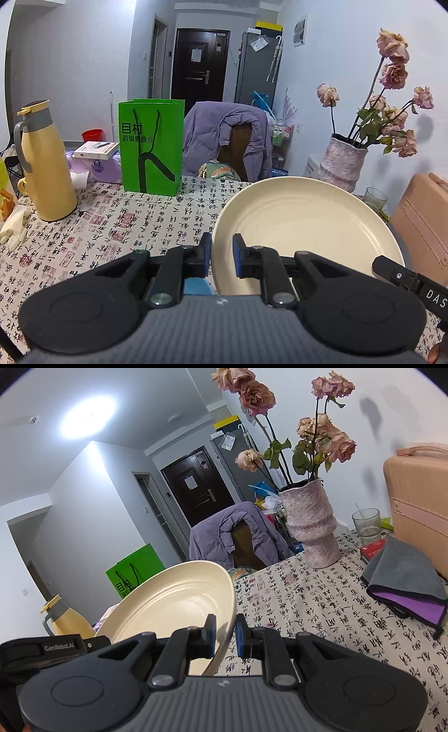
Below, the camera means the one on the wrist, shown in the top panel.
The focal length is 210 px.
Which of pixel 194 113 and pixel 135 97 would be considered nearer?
pixel 194 113

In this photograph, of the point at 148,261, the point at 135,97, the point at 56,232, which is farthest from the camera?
the point at 135,97

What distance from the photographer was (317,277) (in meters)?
0.069

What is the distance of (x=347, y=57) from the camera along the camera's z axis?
996 millimetres

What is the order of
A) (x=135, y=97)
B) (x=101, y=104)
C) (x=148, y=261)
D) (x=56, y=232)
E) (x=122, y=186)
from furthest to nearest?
(x=135, y=97)
(x=101, y=104)
(x=122, y=186)
(x=56, y=232)
(x=148, y=261)

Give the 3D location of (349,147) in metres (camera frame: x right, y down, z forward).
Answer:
(0.359, -0.108, 0.507)

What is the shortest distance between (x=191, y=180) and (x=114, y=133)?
2.540 metres

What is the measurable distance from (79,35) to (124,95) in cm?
131.0

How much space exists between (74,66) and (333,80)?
3236 mm

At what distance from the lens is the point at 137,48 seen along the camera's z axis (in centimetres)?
233.3

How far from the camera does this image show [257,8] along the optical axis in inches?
124.01

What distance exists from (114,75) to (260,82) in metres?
2.078

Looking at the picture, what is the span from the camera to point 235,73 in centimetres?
427.9

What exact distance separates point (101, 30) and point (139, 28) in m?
0.544

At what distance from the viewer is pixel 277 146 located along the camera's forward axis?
2.142m

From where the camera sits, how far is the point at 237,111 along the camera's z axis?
3.940ft

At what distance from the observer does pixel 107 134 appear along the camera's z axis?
2673 mm

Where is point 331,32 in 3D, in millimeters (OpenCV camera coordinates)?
(841, -1183, 1123)

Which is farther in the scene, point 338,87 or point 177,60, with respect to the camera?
point 177,60

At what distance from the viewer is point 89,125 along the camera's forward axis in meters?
2.570

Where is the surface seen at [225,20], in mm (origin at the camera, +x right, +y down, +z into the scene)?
(38, -3721, 3589)

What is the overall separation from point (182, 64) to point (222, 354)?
5.101 m

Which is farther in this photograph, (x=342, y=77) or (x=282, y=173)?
(x=282, y=173)
